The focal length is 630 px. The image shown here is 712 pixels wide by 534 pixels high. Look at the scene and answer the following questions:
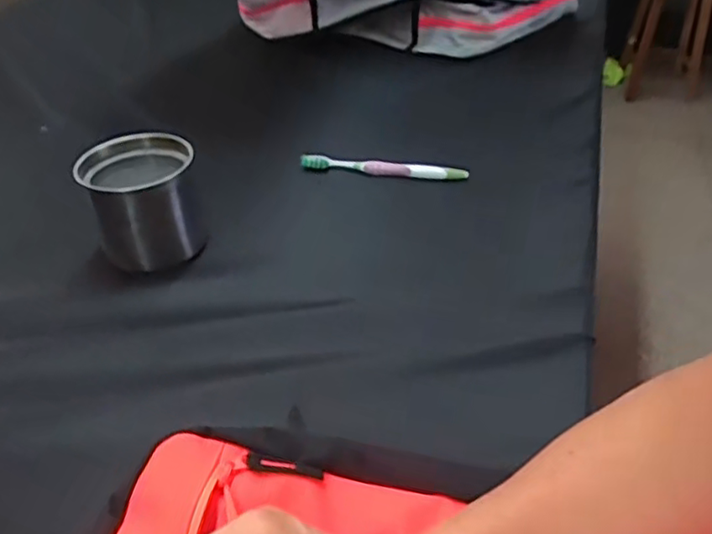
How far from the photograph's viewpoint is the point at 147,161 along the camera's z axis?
595 millimetres

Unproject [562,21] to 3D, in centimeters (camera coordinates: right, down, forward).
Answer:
(38.5, -45.9, 118.0)

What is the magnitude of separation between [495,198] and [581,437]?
1.414ft

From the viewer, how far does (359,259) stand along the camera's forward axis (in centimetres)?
78.8

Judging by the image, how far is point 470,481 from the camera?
0.38 m

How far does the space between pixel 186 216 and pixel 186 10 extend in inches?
27.83

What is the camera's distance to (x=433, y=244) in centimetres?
76.3

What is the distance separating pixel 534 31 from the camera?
44.86 inches

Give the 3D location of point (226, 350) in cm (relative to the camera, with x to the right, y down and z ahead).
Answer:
(-10.2, 6.6, 49.2)

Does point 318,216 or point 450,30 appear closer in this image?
point 318,216

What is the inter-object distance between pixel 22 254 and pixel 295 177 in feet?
0.98

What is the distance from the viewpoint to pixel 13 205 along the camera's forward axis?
631mm

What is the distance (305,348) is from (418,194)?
299mm

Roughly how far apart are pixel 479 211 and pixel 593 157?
0.506 feet

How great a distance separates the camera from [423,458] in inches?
15.16

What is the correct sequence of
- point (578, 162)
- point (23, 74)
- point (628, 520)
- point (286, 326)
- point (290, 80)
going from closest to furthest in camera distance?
point (628, 520)
point (286, 326)
point (578, 162)
point (23, 74)
point (290, 80)

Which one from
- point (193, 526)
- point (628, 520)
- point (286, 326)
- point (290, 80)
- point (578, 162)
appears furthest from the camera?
point (290, 80)

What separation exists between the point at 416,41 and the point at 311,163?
1.525ft

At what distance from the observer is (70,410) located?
1.476 ft

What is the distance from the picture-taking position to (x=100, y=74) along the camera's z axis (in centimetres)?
94.4

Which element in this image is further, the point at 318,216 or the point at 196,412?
the point at 318,216

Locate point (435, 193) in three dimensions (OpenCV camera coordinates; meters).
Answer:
(0.091, -0.084, 0.722)

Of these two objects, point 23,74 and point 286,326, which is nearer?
point 286,326
